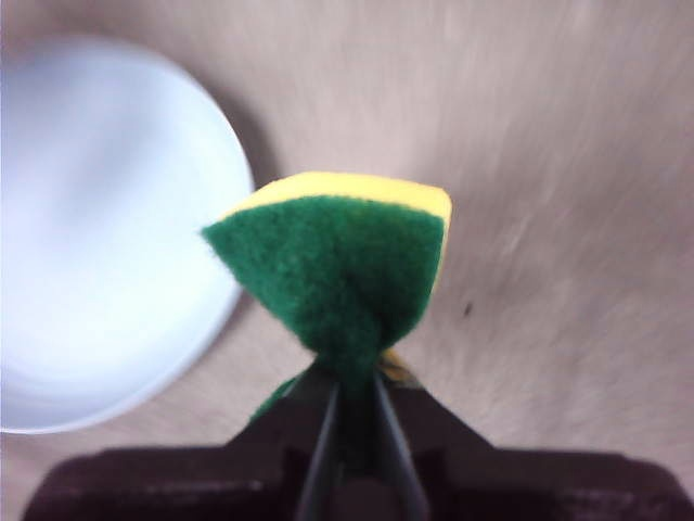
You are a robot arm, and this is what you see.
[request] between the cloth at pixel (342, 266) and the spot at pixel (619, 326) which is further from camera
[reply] The spot at pixel (619, 326).
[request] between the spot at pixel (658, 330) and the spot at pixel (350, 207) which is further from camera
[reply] The spot at pixel (658, 330).
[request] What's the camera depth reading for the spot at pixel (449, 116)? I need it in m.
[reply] 0.271m.
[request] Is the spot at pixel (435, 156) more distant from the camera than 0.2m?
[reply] Yes.
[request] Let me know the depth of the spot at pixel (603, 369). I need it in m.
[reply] 0.241m.
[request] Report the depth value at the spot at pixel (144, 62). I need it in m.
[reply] 0.261m.
